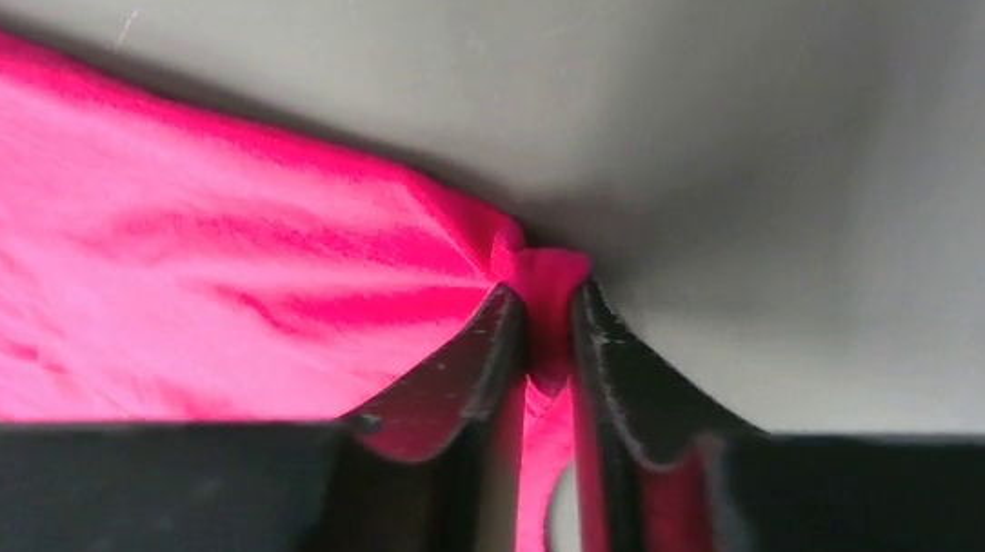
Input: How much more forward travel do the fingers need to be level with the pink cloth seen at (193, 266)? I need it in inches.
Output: 1.5
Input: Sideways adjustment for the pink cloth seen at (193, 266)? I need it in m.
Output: left: 0.107
